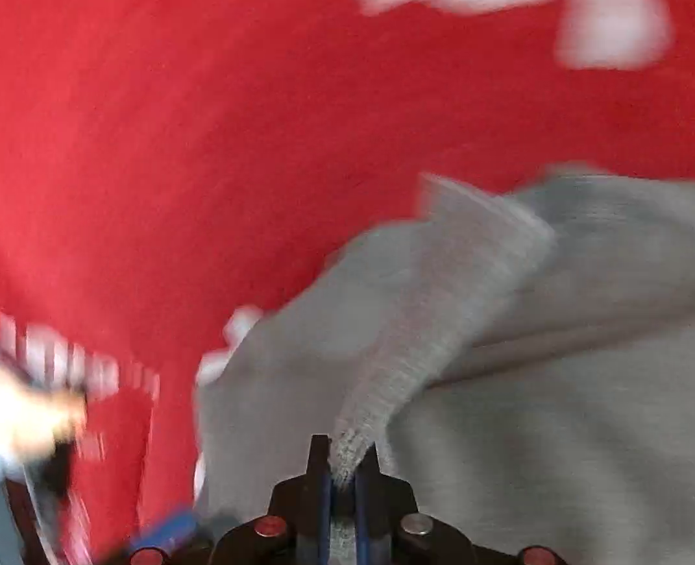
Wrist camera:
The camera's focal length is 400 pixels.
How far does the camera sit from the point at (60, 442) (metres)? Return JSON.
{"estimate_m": 0.707}
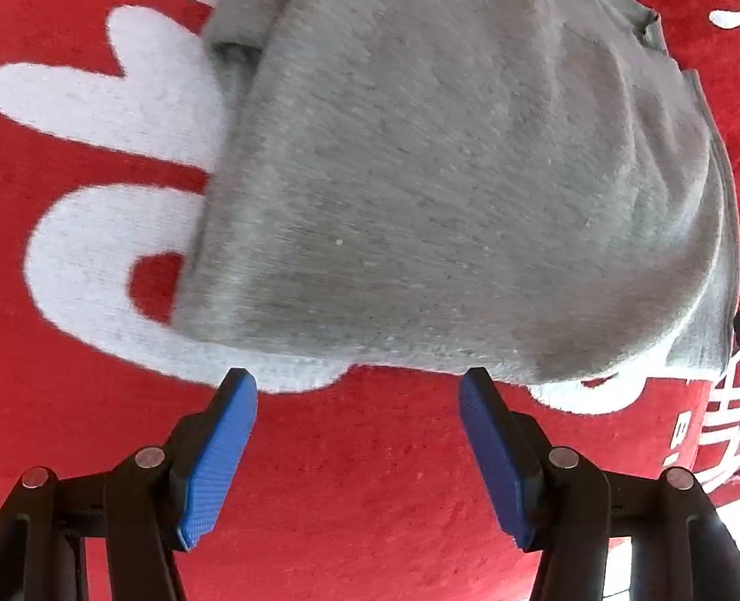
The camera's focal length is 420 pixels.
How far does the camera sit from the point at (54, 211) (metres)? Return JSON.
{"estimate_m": 0.118}
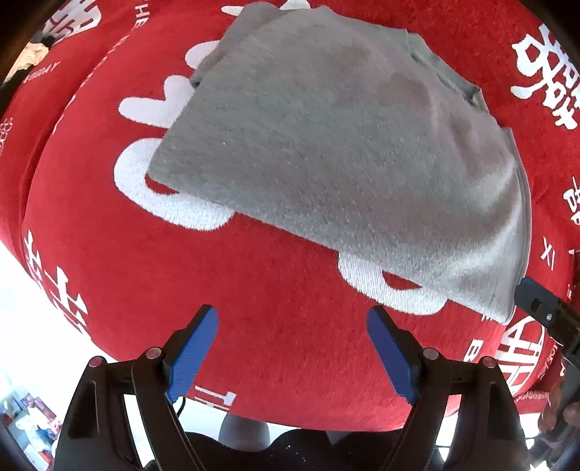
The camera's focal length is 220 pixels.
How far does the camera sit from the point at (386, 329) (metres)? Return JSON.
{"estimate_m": 0.089}
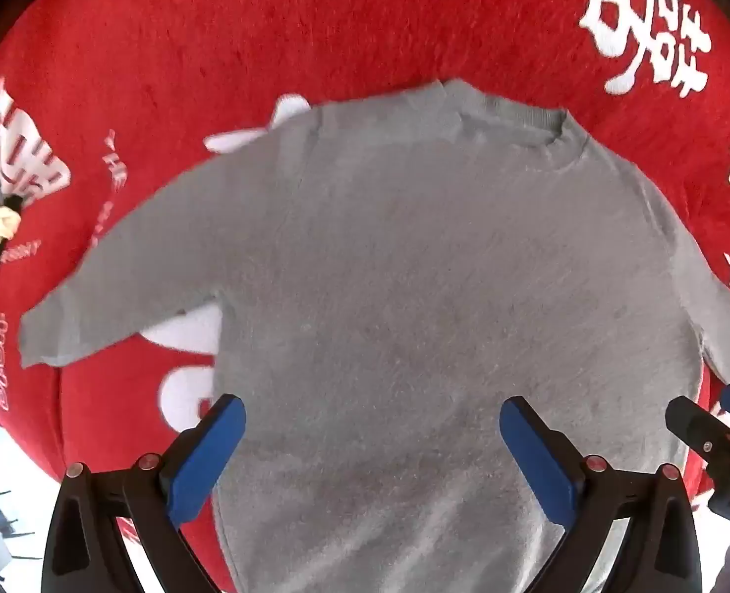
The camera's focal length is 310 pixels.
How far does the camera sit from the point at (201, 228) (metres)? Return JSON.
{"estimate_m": 0.238}
